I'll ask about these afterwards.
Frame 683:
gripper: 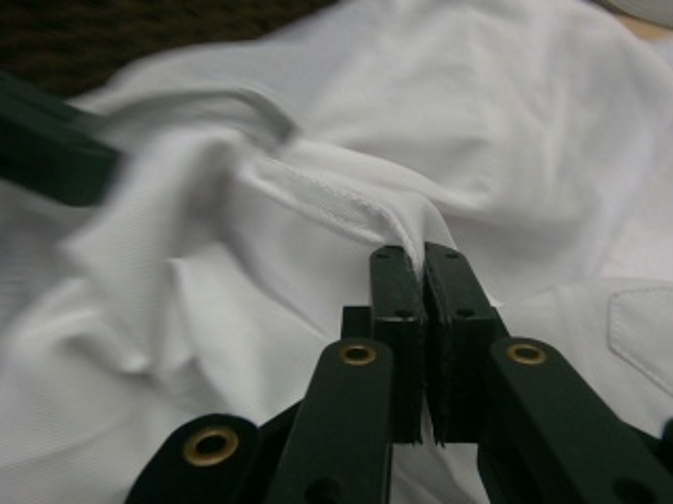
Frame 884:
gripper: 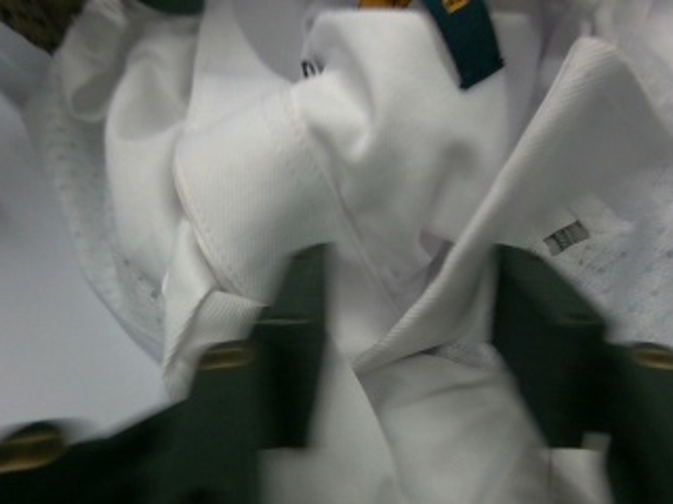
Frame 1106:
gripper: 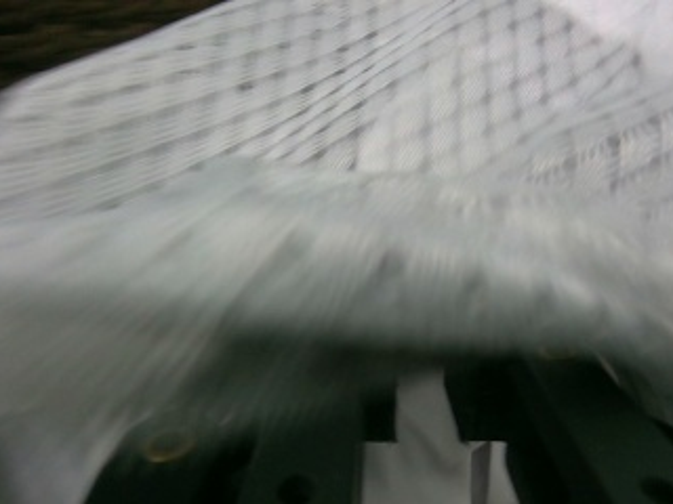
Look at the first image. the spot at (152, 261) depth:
148 mm
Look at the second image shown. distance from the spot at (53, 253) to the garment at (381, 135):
135 mm
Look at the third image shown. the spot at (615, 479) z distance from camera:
45 mm
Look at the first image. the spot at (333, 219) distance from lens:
135 mm
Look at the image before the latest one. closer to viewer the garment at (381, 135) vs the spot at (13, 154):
the garment at (381, 135)
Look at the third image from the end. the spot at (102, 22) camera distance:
243 mm
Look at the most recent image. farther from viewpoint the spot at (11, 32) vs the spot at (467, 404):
the spot at (11, 32)
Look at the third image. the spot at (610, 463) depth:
46 mm
